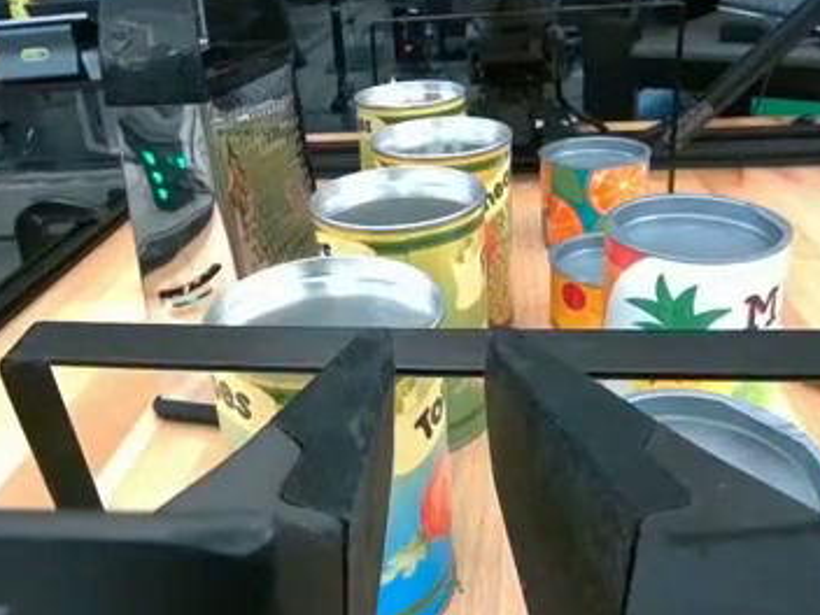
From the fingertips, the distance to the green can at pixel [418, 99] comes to 35.3 cm.
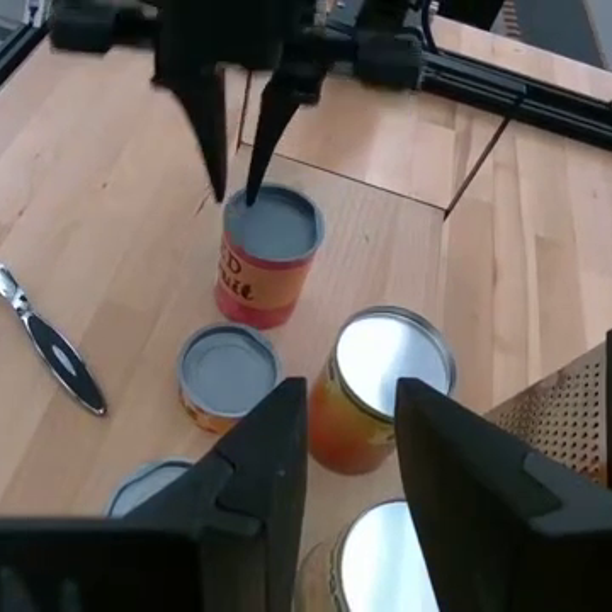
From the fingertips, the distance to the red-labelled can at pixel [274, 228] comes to 25.2 cm.
